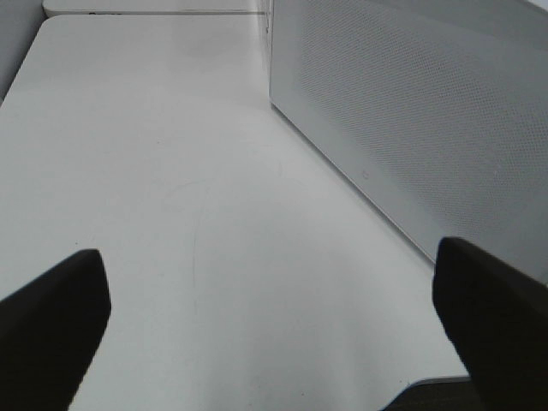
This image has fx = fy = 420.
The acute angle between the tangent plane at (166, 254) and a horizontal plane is 0°.
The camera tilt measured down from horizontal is 53°.
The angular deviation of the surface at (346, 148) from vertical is 1°.
